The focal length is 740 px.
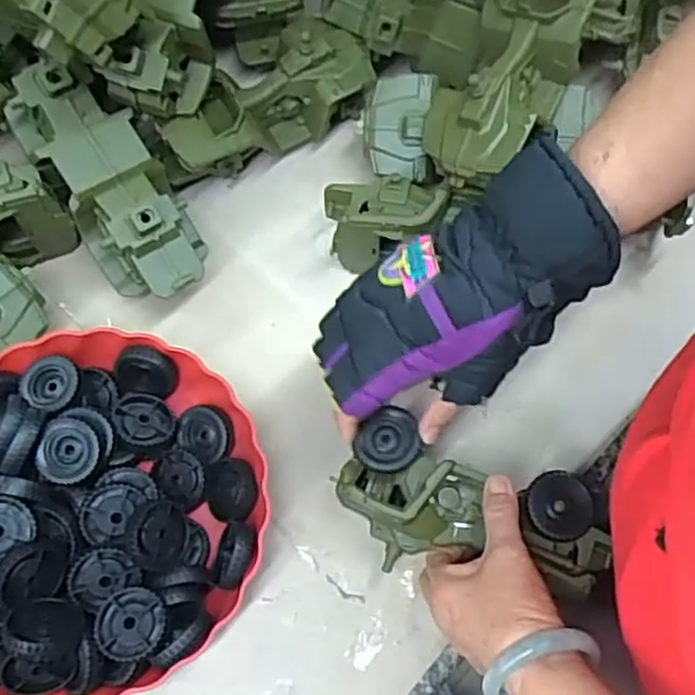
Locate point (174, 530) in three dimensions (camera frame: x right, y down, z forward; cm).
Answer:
(-11.3, 12.0, 48.6)

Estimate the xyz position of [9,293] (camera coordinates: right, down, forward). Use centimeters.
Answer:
(-23.9, -3.8, 53.8)

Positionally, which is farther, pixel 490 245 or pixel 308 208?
pixel 308 208

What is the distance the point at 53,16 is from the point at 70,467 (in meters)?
0.28

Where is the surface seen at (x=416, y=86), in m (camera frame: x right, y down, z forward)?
(0.053, -0.197, 0.573)

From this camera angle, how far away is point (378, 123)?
1.902 feet

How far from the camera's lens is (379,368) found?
1.375 ft

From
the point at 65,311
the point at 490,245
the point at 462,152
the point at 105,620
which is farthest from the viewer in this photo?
the point at 65,311

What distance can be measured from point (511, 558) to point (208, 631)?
198 millimetres

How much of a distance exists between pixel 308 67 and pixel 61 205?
0.21 metres

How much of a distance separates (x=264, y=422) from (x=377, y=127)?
0.24 metres

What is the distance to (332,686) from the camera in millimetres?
498

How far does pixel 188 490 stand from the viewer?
52.9 centimetres

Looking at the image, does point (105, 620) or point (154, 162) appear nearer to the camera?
point (105, 620)

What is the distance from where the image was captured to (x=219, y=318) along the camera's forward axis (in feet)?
1.95

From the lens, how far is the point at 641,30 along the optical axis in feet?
1.99

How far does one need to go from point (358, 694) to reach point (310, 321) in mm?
276

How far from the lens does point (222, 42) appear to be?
64.3 cm

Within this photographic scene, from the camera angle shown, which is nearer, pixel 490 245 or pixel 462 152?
pixel 490 245

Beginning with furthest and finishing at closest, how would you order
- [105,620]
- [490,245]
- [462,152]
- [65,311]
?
[65,311]
[462,152]
[105,620]
[490,245]

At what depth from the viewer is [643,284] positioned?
0.59 metres

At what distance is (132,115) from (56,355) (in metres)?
0.18

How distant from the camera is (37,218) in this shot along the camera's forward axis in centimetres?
56.5
